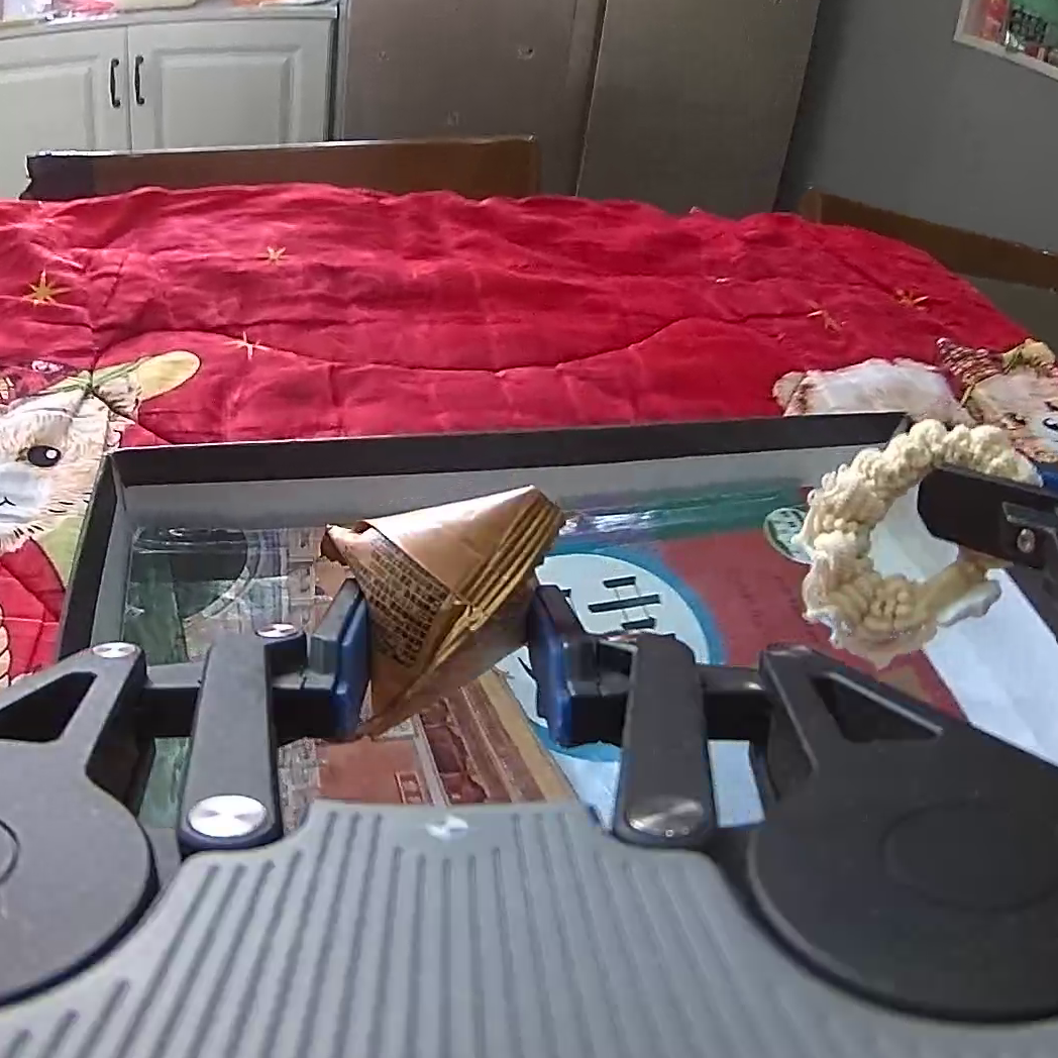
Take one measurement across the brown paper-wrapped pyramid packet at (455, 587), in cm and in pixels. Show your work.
Actual span ~ 3.3 cm
Edges: (437, 507), (475, 677)
Span in the image = sqrt((475 - 437)**2 + (677 - 507)**2) = 174 px
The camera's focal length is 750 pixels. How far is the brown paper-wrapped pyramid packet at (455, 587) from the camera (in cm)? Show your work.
Distance from the camera = focal length * actual span / span in the image = 750 * 3.3 / 174 = 14.2 cm
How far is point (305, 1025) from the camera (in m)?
0.037
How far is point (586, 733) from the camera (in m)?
0.097
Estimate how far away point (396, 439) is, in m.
0.241
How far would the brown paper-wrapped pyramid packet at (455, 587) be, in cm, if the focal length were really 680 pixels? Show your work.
Distance from the camera = focal length * actual span / span in the image = 680 * 3.3 / 174 = 12.9 cm
